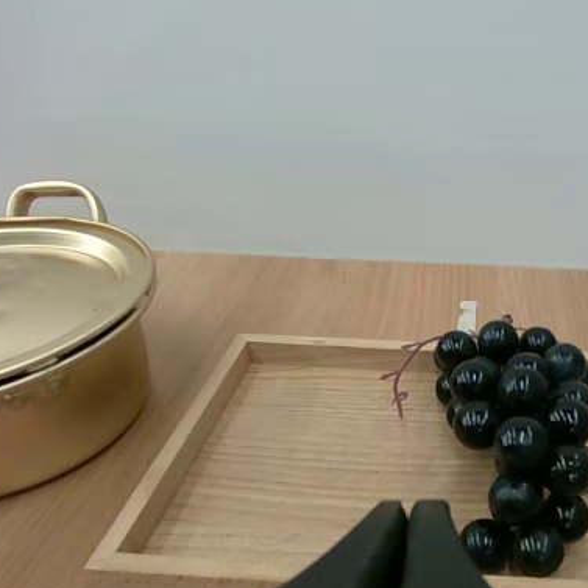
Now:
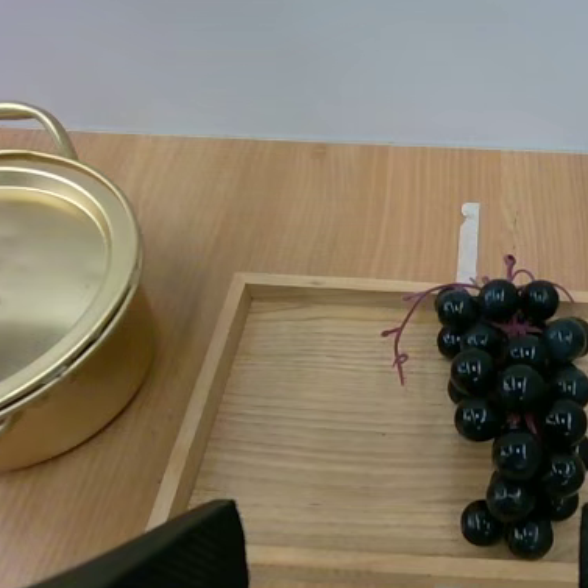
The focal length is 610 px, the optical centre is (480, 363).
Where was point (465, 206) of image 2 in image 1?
[463, 303]
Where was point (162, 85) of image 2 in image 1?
[195, 204]
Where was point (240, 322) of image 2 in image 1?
[237, 375]
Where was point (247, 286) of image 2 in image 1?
[248, 344]
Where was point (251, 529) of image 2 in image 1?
[221, 558]
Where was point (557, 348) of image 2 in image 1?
[558, 368]
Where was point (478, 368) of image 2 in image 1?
[479, 377]
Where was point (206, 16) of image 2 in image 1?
[244, 143]
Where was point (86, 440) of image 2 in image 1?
[52, 477]
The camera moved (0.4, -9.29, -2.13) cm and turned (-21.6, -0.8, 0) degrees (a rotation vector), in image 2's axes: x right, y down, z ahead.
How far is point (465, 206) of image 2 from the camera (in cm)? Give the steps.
Match in image 1: (463, 303)
Lens distortion: small
With the camera's turn undone = (463, 303) rotated by (21.6, 0.8, 0) degrees = (470, 49)
Disparity in y = 49 - 206 = -157 px
Pixels from centre = 49 - 363 = -314 px
Depth = (focal length * move down - pixels from centre * move ahead) / disparity = (610 * (-9.29) - (-314) * (-2.13)) / (-157) = (-5666.9 - 668.82) / (-157) = -6335.72 / (-157) = 40.4 cm
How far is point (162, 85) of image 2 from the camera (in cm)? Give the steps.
Match in image 1: (195, 204)
Lens distortion: small
With the camera's turn undone = (195, 204) rotated by (21.6, 0.8, 0) degrees = (150, -81)
Disparity in y = -81 - 85 = -166 px
Pixels from centre = -81 - 363 = -444 px
Depth = (focal length * move down - pixels from centre * move ahead) / disparity = (610 * (-9.29) - (-444) * (-2.13)) / (-166) = (-5666.9 - 945.72) / (-166) = -6612.62 / (-166) = 39.8 cm
